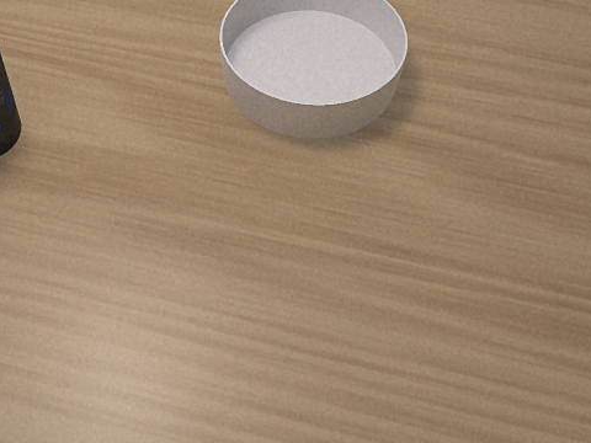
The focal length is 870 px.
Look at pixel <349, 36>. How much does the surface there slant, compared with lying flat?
~0 deg
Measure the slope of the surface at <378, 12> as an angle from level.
~88 deg
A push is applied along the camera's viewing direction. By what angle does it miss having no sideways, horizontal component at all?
~35 deg
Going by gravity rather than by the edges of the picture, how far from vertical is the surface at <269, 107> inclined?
~2 deg
